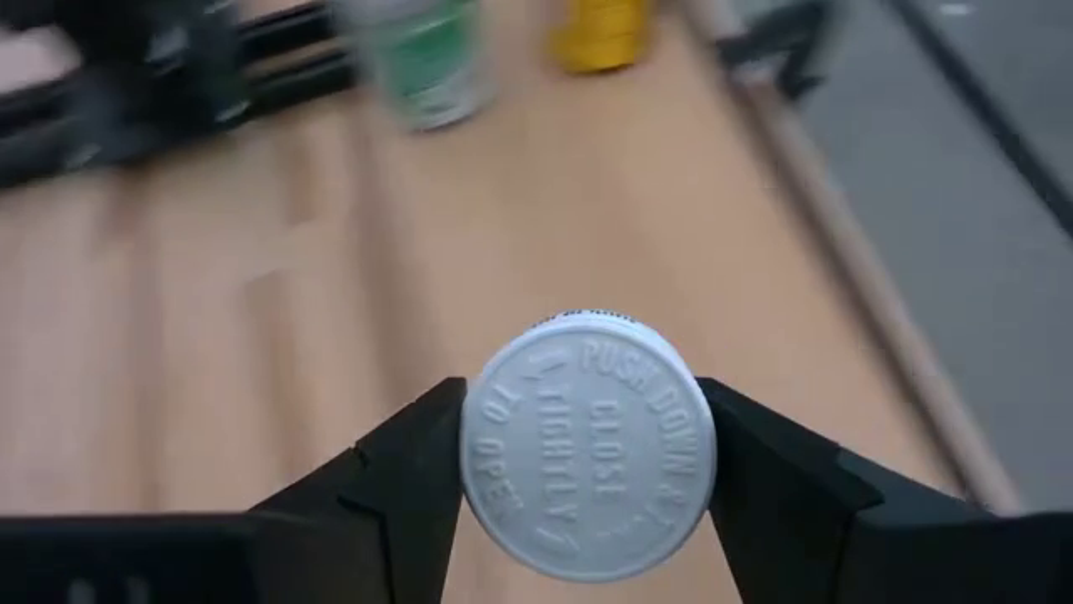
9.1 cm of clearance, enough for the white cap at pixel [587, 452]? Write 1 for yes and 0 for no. 1
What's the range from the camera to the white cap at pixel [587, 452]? The depth of the white cap at pixel [587, 452] is 91 mm.
